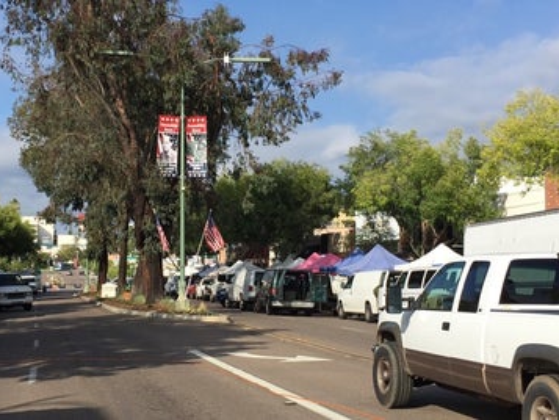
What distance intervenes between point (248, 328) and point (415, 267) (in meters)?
5.60

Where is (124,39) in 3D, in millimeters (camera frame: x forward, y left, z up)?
(33257, 5831, 6400)

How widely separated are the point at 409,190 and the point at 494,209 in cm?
449

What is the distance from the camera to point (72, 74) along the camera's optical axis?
35158 mm

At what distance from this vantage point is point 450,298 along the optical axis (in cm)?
948

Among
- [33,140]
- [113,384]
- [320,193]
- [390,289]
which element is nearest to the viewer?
[390,289]

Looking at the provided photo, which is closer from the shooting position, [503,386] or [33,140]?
[503,386]

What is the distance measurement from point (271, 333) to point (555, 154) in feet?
38.0

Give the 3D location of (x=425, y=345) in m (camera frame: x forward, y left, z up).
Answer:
(9.82, -1.57, -1.47)

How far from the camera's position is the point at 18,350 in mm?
18988

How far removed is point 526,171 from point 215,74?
1176 cm

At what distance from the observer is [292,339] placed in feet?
71.7

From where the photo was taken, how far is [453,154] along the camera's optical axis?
5005 cm

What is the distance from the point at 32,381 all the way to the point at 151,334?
10226 millimetres

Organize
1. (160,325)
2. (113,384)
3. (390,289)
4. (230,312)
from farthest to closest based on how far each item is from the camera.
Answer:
(230,312) > (160,325) > (113,384) > (390,289)

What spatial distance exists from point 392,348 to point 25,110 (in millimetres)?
38168

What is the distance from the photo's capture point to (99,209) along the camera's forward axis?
47641mm

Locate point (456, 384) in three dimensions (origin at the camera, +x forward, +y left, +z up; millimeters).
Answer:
(9170, -1773, -1759)

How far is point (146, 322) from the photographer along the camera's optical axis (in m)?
29.4

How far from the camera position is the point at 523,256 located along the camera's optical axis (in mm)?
8729

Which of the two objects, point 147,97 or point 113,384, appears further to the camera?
point 147,97

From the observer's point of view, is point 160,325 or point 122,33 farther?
point 122,33

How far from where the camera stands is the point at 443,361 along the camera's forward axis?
933 cm
